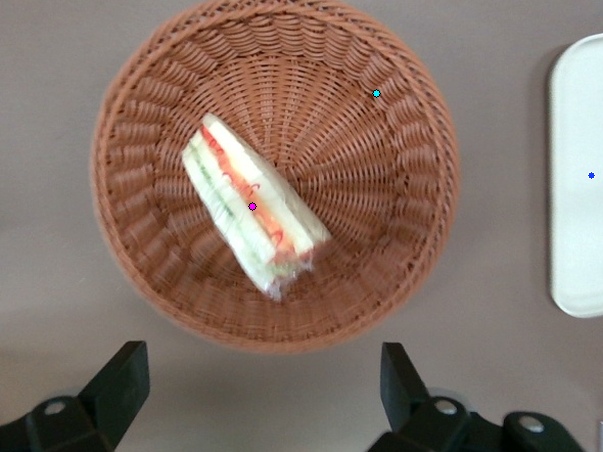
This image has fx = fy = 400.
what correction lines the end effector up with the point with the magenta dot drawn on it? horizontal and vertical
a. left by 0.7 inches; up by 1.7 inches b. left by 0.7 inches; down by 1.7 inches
a. left by 0.7 inches; up by 1.7 inches
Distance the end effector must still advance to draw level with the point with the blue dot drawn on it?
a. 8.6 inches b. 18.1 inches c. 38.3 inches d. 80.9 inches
a. 8.6 inches
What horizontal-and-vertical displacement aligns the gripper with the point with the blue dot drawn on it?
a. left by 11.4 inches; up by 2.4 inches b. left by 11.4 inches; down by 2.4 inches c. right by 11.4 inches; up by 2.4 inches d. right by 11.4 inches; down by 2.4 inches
c. right by 11.4 inches; up by 2.4 inches
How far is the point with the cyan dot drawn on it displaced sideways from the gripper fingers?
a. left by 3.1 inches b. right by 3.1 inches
b. right by 3.1 inches
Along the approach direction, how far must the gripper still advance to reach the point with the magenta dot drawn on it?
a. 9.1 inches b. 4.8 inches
b. 4.8 inches
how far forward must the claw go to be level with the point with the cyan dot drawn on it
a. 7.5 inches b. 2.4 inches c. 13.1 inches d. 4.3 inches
a. 7.5 inches
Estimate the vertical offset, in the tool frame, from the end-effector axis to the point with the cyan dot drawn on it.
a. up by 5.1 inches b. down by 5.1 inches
a. up by 5.1 inches
